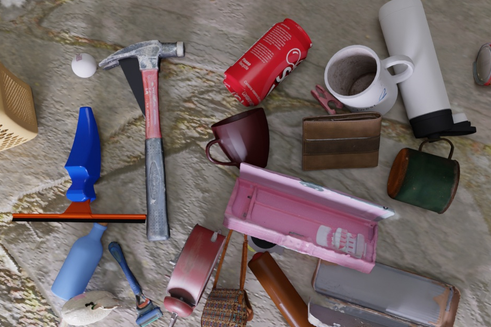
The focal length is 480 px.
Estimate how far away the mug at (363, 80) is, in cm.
72.5
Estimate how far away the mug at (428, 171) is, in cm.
72.8
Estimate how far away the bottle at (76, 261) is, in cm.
75.5
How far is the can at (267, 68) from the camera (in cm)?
77.0
